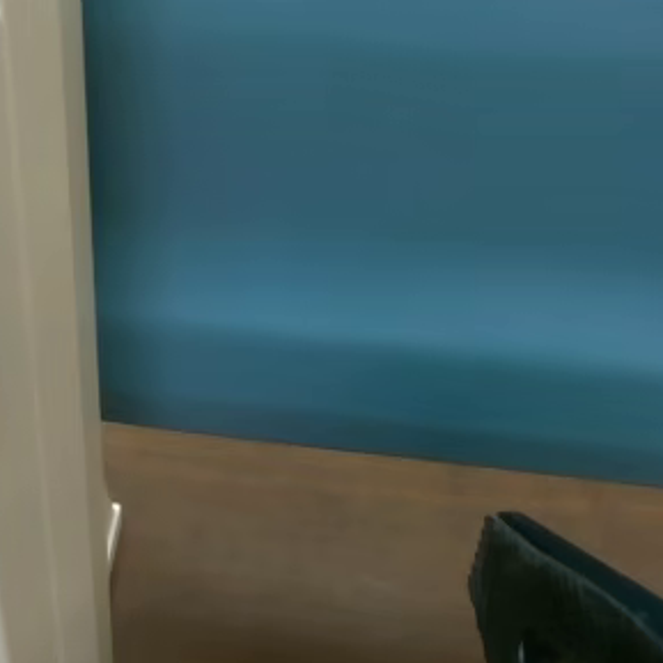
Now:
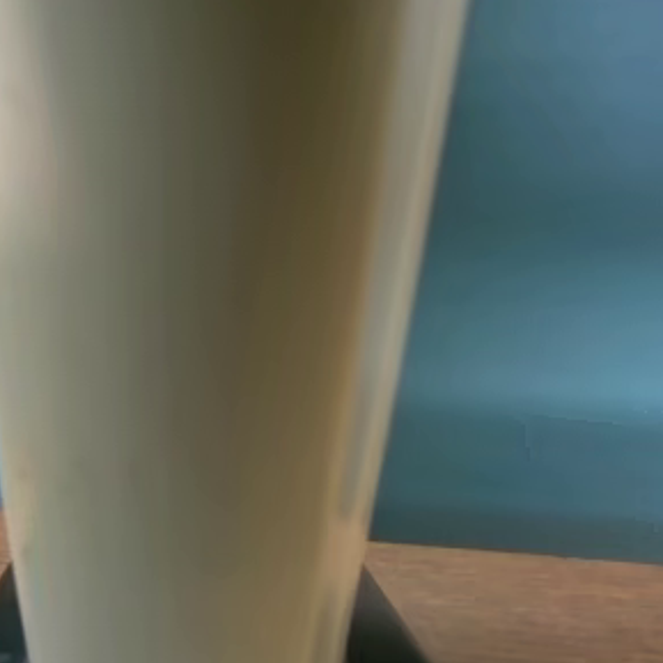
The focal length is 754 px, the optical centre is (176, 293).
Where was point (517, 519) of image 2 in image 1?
[440, 428]
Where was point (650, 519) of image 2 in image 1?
[529, 431]
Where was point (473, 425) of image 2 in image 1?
[414, 356]
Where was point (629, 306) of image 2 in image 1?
[519, 279]
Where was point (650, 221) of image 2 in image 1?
[534, 223]
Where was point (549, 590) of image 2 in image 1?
hidden
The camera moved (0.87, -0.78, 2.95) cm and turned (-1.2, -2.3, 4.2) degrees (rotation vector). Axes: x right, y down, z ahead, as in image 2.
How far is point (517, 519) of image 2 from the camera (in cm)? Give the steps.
Match in image 1: (440, 428)
Lens distortion: small
Corrected for the turn = (440, 428) rotated by (1.2, 2.3, -4.2) degrees = (482, 393)
Disparity in y = 393 - 519 = -126 px
Pixels from centre = 393 - 293 = 100 px
Depth = (focal length * move down - pixels from centre * move ahead) / disparity = (754 * (-0.78) - 100 * 2.95) / (-126) = (-588.12 - 295) / (-126) = -883.12 / (-126) = 7.0 cm
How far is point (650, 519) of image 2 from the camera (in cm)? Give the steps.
Match in image 1: (529, 431)
Lens distortion: small
Corrected for the turn = (529, 431) rotated by (1.2, 2.3, -4.2) degrees = (574, 390)
Disparity in y = 390 - 519 = -129 px
Pixels from centre = 390 - 293 = 97 px
Depth = (focal length * move down - pixels from centre * move ahead) / disparity = (754 * (-0.78) - 97 * 2.95) / (-129) = (-588.12 - 286.15) / (-129) = -874.27 / (-129) = 6.8 cm
